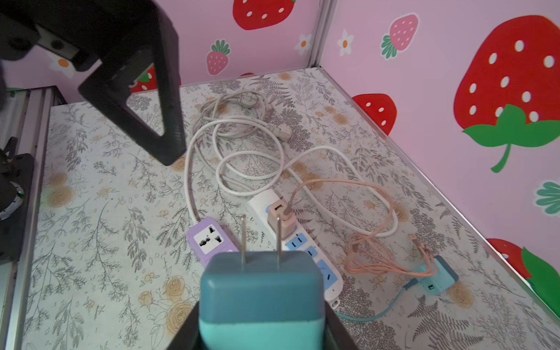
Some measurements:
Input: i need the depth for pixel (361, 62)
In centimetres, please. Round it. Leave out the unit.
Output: 66
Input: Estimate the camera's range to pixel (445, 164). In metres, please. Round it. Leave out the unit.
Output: 0.53
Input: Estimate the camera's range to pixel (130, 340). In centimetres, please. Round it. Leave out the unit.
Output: 28
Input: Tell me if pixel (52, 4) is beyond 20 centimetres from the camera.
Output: No.
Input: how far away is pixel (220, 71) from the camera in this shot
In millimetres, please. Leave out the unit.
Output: 698
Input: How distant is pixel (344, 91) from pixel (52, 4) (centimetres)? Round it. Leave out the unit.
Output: 72
